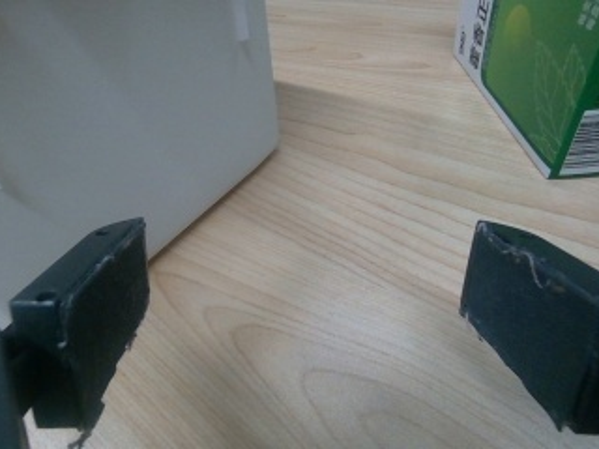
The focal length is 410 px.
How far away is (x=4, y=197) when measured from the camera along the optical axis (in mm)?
106

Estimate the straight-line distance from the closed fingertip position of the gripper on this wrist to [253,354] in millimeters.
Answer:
47

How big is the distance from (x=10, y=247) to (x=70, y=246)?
0.018 m

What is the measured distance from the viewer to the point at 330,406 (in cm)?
12.3

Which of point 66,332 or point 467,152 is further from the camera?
point 467,152

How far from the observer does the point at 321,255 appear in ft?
0.547

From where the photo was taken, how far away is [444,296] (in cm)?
14.8

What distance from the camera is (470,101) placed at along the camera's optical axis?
0.242 m

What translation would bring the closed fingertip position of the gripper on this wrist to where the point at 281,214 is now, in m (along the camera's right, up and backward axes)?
(-0.008, 0.011, -0.073)

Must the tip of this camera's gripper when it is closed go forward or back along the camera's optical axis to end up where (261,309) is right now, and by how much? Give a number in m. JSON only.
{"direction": "forward", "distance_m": 0.037}

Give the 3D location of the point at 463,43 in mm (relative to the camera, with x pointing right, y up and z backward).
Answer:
(102, 114, -264)

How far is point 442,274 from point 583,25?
10.2cm

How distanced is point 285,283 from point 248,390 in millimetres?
43

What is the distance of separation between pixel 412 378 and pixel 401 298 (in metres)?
0.030

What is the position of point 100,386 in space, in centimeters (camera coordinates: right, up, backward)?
(-3.6, -2.9, -7.0)

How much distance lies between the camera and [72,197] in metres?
0.124

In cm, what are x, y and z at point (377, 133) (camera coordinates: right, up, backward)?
(4.2, 5.0, -22.7)

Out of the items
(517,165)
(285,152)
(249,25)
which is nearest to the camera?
(249,25)

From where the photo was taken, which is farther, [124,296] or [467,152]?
[467,152]

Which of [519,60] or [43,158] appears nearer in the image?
[43,158]

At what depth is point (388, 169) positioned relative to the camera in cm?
20.3

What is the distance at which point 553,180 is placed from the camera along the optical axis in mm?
187

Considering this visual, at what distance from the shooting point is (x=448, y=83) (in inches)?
10.25

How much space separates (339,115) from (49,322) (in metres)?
0.212

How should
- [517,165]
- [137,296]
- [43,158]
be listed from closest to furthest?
[137,296] → [43,158] → [517,165]

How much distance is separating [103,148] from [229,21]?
0.071 m

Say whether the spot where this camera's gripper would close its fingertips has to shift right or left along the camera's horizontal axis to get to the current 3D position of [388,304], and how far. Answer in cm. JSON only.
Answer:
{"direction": "right", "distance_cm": 3.2}
